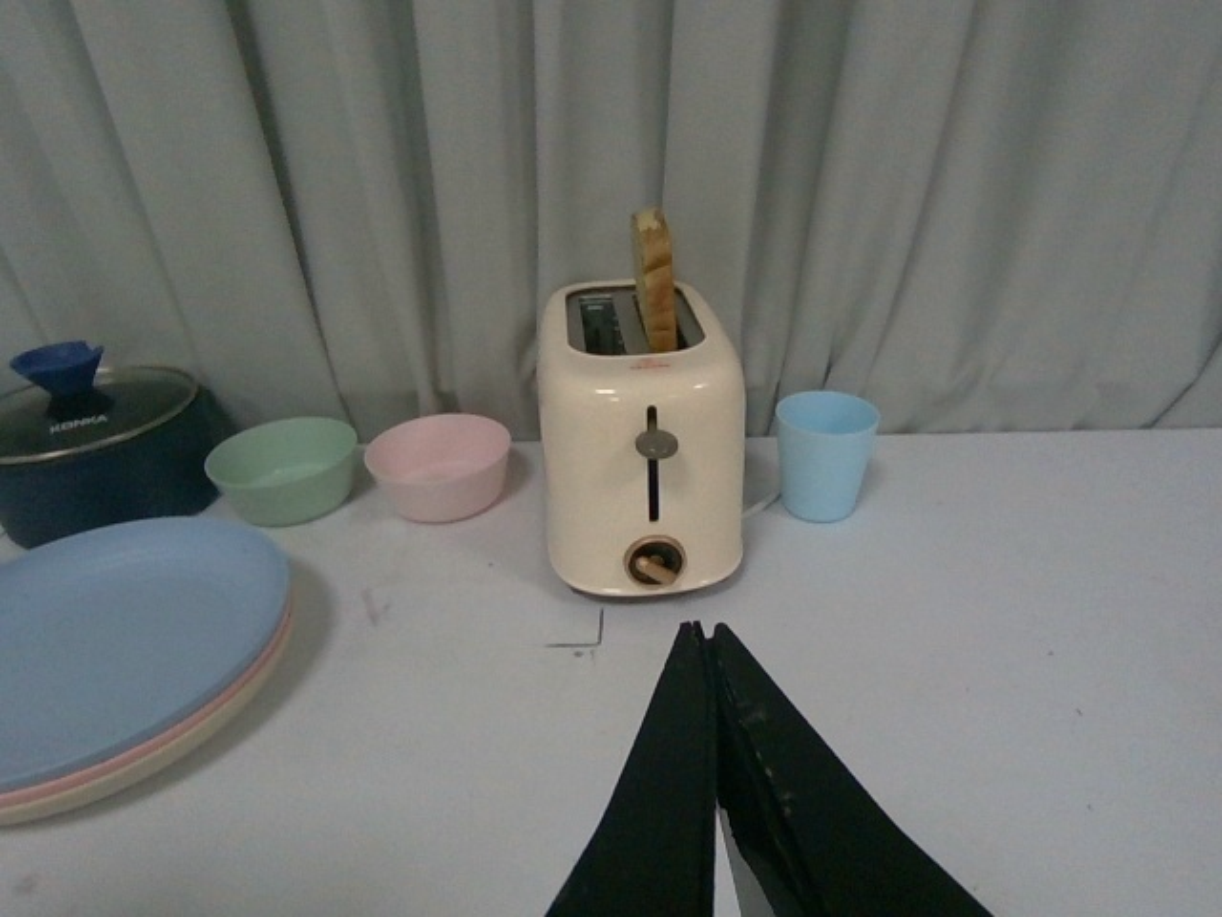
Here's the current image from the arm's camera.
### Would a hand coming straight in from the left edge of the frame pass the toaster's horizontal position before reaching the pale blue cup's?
yes

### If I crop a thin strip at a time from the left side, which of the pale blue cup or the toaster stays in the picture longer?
the pale blue cup

